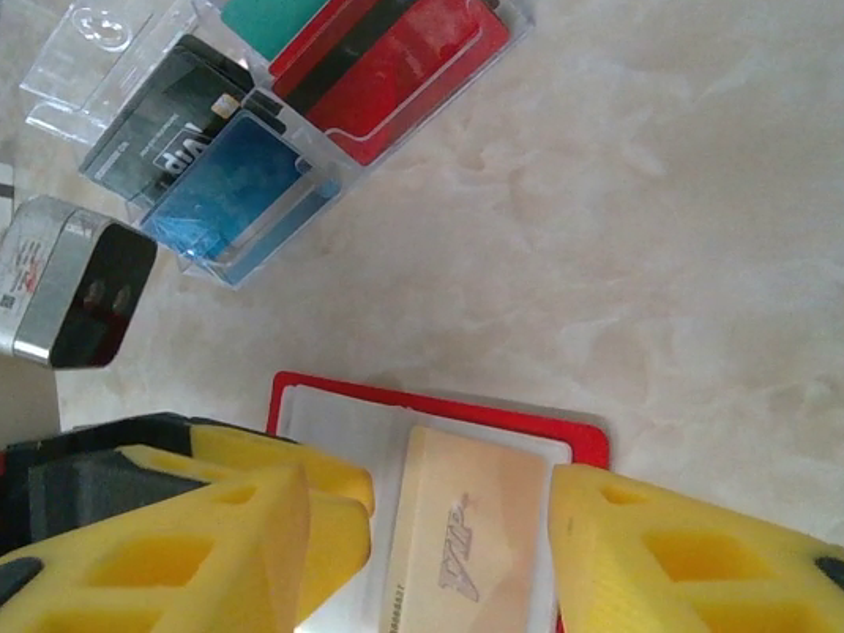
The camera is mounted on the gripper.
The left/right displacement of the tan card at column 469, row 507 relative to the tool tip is 1.5 centimetres to the right.
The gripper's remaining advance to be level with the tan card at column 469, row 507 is 8.8 centimetres.
